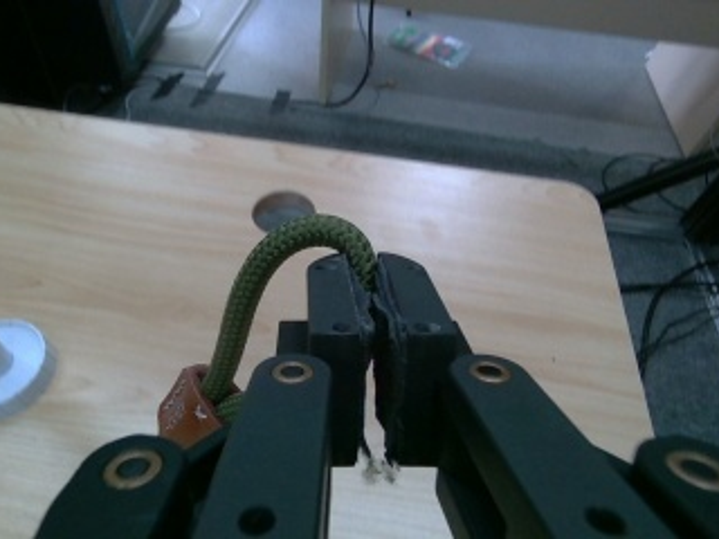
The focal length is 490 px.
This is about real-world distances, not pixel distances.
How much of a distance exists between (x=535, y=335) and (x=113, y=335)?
273 mm

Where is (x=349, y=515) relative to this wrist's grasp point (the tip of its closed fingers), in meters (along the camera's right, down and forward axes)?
(-0.006, 0.120, 0.138)

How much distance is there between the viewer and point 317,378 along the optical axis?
0.230 ft

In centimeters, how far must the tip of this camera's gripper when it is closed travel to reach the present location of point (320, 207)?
28.0

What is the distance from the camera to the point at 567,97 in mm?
1716

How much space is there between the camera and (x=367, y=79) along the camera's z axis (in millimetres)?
1681

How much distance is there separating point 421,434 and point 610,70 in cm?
212.7

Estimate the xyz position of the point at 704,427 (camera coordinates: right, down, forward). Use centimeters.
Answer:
(68.1, 31.5, 101.8)

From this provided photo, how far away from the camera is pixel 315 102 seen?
5.181 ft

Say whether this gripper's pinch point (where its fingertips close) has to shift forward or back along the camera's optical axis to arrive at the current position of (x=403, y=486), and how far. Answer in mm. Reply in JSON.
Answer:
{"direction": "forward", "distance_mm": 150}

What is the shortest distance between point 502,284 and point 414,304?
284 millimetres

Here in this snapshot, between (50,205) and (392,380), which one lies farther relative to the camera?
(50,205)

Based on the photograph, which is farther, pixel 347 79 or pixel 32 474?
pixel 347 79

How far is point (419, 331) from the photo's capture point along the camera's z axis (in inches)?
3.09

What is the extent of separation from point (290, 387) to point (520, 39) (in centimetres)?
218.5

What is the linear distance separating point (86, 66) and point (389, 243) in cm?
145.0

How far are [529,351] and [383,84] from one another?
1518 millimetres

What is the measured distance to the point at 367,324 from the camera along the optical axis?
86mm

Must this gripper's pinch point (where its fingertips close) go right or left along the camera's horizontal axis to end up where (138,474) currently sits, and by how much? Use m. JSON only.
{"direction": "left", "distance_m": 0.026}

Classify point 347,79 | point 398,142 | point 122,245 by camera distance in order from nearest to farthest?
point 122,245
point 398,142
point 347,79

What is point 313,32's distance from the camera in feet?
6.11

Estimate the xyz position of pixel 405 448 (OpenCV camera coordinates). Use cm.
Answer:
(0.7, 2.9, 8.1)

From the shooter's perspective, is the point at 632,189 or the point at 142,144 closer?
the point at 142,144

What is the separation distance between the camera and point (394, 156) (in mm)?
1449

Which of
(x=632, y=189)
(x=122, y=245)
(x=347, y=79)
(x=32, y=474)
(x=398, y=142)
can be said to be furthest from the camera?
(x=347, y=79)

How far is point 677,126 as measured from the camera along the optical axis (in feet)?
5.36

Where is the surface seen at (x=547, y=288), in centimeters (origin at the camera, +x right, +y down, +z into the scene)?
(13.2, 1.4, 35.5)
